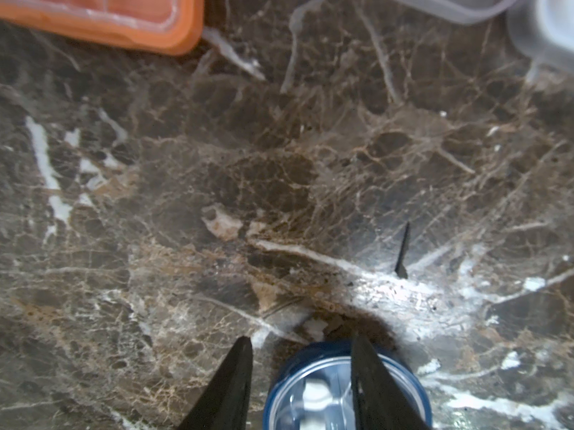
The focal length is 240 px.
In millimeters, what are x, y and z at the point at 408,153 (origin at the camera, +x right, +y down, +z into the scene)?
(47, -22, 90)

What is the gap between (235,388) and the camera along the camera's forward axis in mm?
73

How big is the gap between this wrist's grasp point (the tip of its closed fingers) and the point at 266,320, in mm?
25

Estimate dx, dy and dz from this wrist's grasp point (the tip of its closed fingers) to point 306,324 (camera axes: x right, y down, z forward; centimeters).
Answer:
(0.4, -0.2, 1.8)

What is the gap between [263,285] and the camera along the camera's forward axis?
110 mm

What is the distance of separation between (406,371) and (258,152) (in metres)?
0.104

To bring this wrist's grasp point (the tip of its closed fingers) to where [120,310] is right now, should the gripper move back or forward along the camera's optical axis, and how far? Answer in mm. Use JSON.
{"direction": "forward", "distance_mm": 23}

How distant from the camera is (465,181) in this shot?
0.092 m

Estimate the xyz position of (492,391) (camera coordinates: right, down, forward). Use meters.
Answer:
(0.105, 0.084, 0.116)

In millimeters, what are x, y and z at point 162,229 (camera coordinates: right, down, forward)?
(-52, 6, 106)

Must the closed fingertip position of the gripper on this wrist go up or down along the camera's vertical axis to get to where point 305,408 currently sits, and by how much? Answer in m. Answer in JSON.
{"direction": "down", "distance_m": 0.034}

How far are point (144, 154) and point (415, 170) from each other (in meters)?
0.107

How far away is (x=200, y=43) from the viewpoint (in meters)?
0.086

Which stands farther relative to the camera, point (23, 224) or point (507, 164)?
point (23, 224)

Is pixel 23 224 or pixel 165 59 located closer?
pixel 165 59

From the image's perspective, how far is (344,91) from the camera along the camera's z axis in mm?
87

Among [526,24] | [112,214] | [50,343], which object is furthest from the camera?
[50,343]

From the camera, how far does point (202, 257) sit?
108 millimetres

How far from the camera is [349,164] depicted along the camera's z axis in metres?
0.093

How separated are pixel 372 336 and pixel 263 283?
57 millimetres

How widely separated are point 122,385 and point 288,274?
107mm

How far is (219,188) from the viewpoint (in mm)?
99

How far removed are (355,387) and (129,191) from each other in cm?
11.4

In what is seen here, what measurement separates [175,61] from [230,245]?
68 millimetres

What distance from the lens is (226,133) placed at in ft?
0.307

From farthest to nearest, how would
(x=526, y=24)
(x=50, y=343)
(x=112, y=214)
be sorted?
1. (x=50, y=343)
2. (x=112, y=214)
3. (x=526, y=24)

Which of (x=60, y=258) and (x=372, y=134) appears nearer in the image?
(x=372, y=134)
